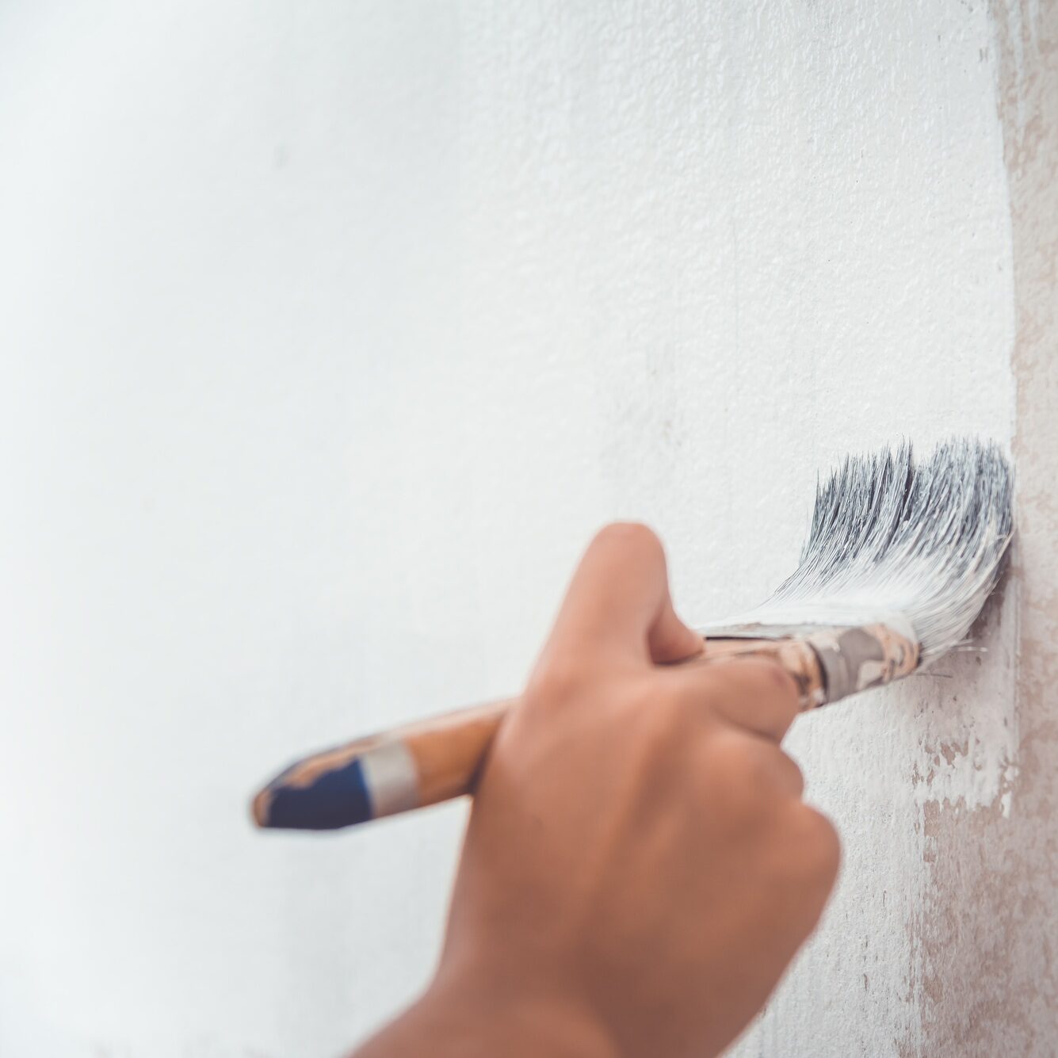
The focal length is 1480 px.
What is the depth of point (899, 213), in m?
0.490
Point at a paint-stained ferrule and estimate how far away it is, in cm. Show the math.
Location: (861, 658)
Endpoints: (819, 662), (918, 652)
Span in pixels = √((918 − 819)² + (662 − 652)²) = 100 px
True span ≈ 2.6 cm
Distance = focal length × true span ÷ span in pixels = 1480 × 2.6 ÷ 100 = 38.5 cm
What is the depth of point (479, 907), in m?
0.316
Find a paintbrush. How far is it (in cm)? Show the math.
Location: (812, 624)
Endpoints: (262, 825), (1008, 513)
Span in pixels = √((1008 − 262)² + (825 − 513)²) = 809 px
True span ≈ 23.3 cm
Distance = focal length × true span ÷ span in pixels = 1480 × 23.3 ÷ 809 = 42.6 cm
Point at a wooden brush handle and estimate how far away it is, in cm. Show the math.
Location: (448, 754)
Endpoints: (253, 812), (811, 647)
Span in pixels = √((811 − 253)² + (812 − 647)²) = 582 px
True span ≈ 12.2 cm
Distance = focal length × true span ÷ span in pixels = 1480 × 12.2 ÷ 582 = 31.0 cm
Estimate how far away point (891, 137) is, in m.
0.492
